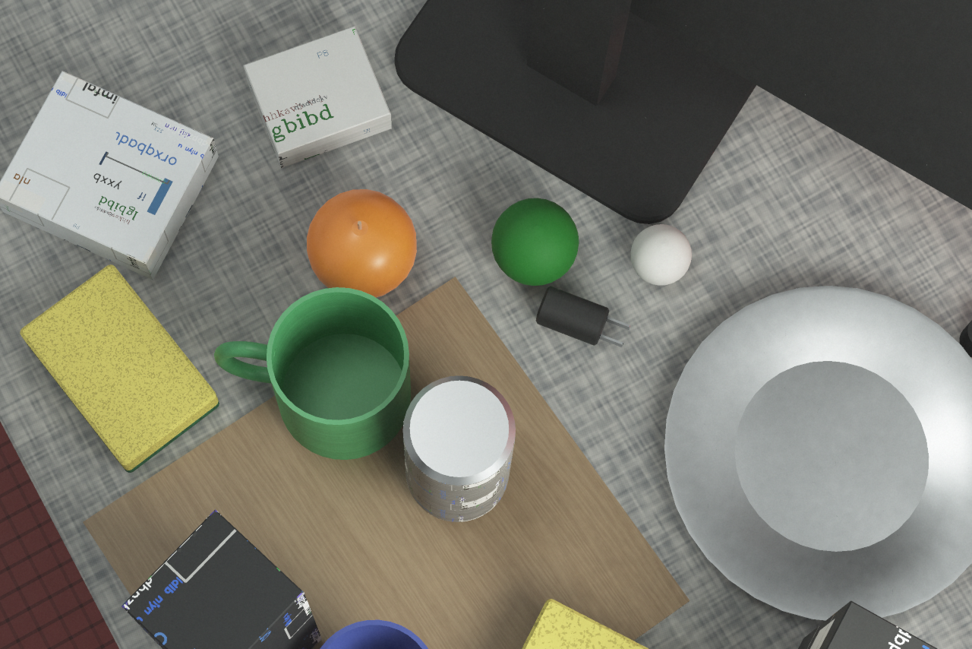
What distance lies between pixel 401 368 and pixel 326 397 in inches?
2.04

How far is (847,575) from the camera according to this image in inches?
52.06

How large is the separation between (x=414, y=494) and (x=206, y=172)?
0.853ft

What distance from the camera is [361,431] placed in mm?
1278

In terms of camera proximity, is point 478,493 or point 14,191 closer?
point 478,493

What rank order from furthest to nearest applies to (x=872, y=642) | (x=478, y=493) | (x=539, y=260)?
(x=539, y=260) > (x=478, y=493) > (x=872, y=642)

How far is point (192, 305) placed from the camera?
1.372 m

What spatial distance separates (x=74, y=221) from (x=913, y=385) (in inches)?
21.74

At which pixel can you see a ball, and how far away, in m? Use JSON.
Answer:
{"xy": [534, 242], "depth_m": 1.331}

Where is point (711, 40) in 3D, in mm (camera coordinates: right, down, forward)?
(138, -174, 1285)

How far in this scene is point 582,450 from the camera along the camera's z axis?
135.1 centimetres

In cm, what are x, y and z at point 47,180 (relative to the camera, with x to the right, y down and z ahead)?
(-28.3, -9.3, 135.6)

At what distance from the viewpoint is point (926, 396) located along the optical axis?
1358 millimetres

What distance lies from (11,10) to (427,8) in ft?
0.929

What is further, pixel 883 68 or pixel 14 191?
pixel 14 191

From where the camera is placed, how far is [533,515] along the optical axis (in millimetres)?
1337

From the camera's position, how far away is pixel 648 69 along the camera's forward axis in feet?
4.643

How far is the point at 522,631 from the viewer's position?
1316 mm

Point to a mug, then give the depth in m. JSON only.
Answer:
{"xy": [332, 371], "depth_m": 1.356}
